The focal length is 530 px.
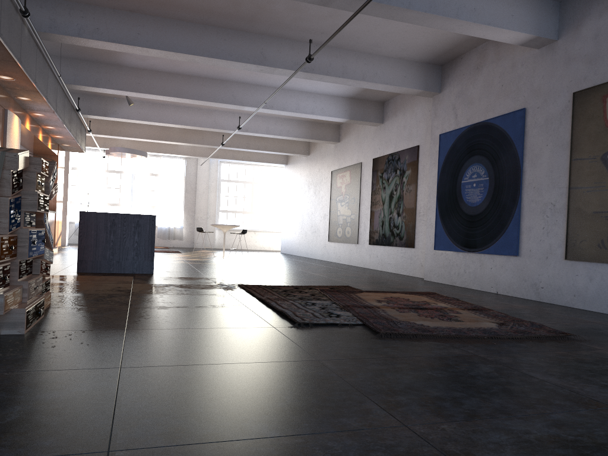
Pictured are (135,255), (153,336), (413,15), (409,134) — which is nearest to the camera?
(153,336)

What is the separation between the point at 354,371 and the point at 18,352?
1.91 m

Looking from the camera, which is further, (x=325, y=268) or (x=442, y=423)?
(x=325, y=268)

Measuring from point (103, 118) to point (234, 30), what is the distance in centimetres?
646

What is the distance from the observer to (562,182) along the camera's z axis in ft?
22.2

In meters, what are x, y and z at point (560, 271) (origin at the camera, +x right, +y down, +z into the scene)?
(3.00, 0.41, 6.73)

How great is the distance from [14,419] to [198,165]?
20848mm

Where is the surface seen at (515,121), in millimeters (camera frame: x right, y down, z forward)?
(2753, -1718, 7652)

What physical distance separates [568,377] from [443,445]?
1433 millimetres

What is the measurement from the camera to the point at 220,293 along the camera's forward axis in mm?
6353

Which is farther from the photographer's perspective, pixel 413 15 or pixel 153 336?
pixel 413 15

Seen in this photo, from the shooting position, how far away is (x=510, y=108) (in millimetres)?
7787

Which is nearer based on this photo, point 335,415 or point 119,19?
point 335,415

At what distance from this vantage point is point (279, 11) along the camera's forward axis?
25.0 ft

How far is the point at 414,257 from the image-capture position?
10773mm

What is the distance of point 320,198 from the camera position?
16637 millimetres

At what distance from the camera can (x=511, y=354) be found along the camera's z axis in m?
3.55

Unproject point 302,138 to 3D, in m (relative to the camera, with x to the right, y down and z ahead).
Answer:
(-0.68, -2.86, 14.84)

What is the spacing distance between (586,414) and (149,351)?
2.38 metres

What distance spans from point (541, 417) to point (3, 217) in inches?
135

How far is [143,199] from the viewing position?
2143 cm

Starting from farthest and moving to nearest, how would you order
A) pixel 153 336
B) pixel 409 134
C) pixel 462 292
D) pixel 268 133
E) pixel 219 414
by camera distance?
pixel 268 133, pixel 409 134, pixel 462 292, pixel 153 336, pixel 219 414

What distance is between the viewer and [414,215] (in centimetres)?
1085
